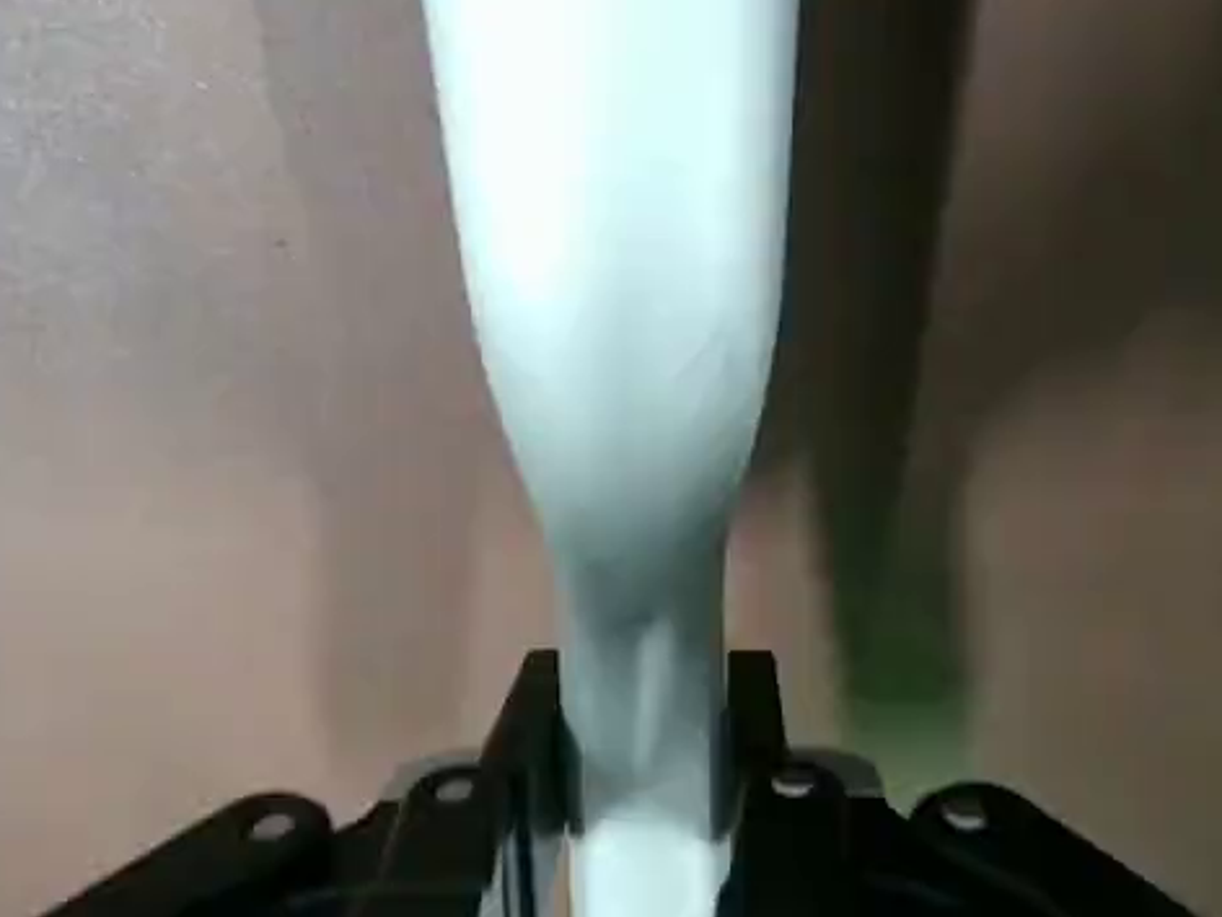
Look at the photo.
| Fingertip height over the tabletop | 5.1 cm |
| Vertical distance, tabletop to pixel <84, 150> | 0.0 cm |
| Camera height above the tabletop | 16.2 cm |
